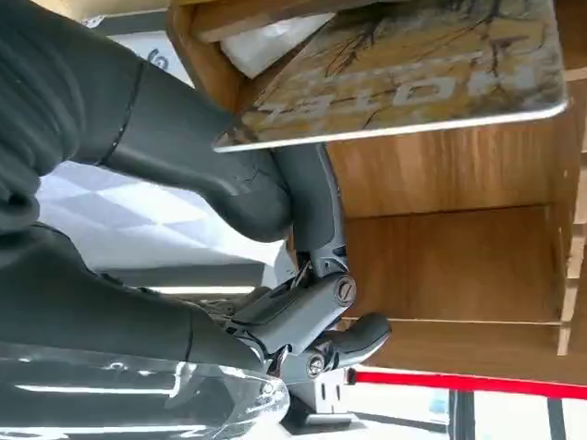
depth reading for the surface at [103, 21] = 0.185 m
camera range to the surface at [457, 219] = 0.204 m
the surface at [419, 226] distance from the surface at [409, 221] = 0.006 m
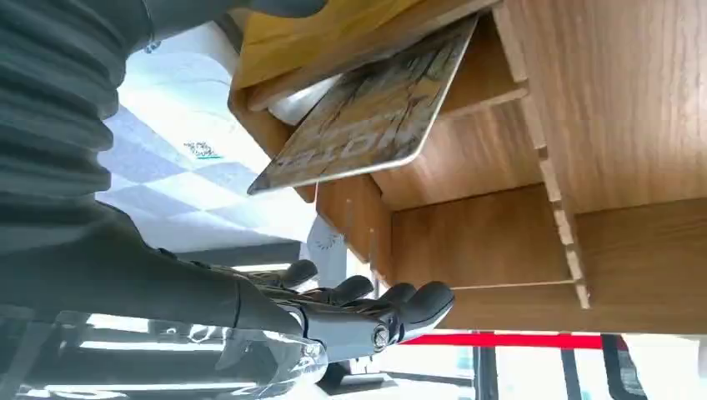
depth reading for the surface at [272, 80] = 0.134 m
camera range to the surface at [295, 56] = 0.129 m
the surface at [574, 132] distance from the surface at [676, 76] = 0.037 m
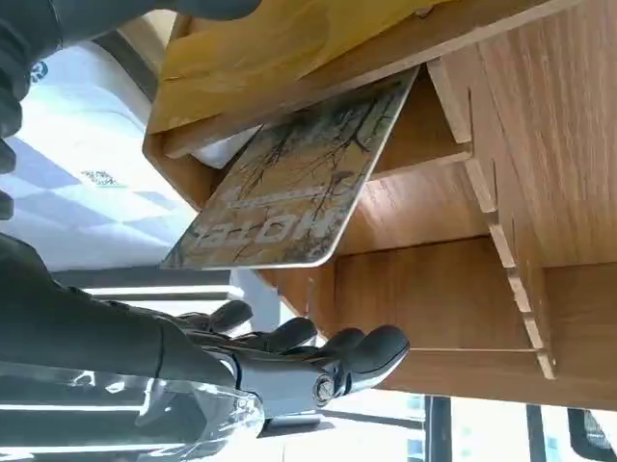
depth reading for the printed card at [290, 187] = 0.103 m
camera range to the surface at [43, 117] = 0.199 m
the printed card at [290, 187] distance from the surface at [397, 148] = 0.035 m
